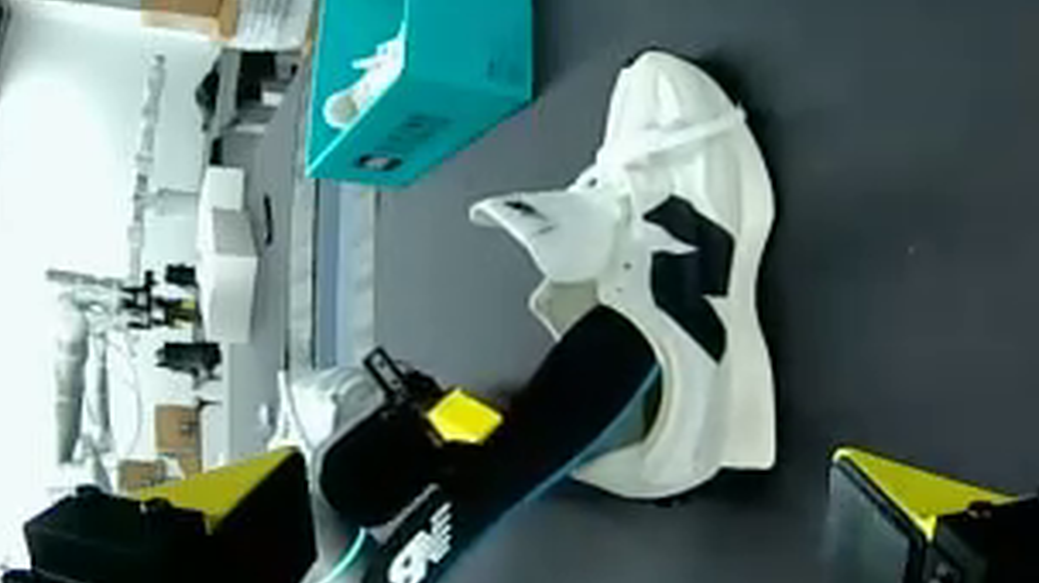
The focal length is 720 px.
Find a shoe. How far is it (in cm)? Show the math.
Position in the image: (656, 238)
Opposite edges: (601, 146), (729, 468)
Span in pixels = √((729 − 601)² + (468 − 146)²) = 347 px
Actual span ≈ 21.1 cm
Distance from the camera = focal length × actual span / span in pixels = 720 × 21.1 / 347 = 43.8 cm
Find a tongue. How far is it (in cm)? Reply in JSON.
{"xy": [567, 228], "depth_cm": 39.4}
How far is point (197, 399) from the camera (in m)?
3.987
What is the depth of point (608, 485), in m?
0.384
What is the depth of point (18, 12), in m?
3.877
